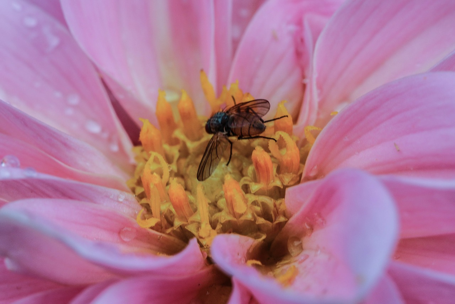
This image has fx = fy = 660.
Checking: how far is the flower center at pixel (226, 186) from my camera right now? Approx. 7.1 cm
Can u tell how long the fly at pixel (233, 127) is Approx. 1.1 cm
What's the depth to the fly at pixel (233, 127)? Approx. 7.6 cm
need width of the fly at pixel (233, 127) Approx. 0.8 cm
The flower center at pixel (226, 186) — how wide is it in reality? Approx. 1.8 cm
